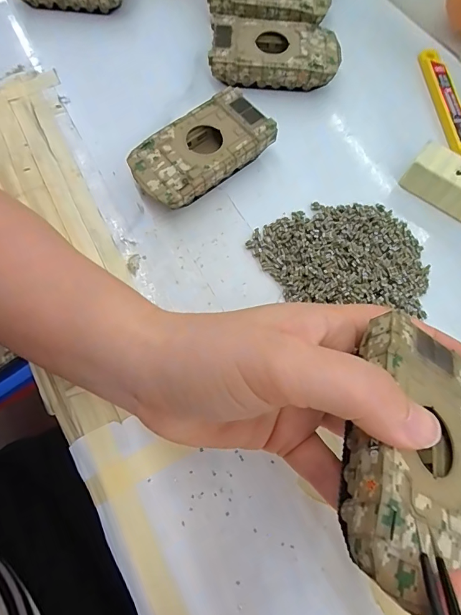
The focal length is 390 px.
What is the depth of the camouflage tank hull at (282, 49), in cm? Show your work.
Endpoints: (210, 49), (341, 61)
Physical size ≈ 10.2 cm
Apparent size = √((341 − 210)² + (61 − 49)²) = 132 px
Depth = focal length × physical size ÷ apparent size = 390 × 10.2 ÷ 132 = 30.1 cm
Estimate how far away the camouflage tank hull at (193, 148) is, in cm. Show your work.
Endpoints: (141, 189), (259, 111)
Physical size ≈ 9.8 cm
Apparent size = √((259 − 141)² + (189 − 111)²) = 141 px
Depth = focal length × physical size ÷ apparent size = 390 × 9.8 ÷ 141 = 27.1 cm
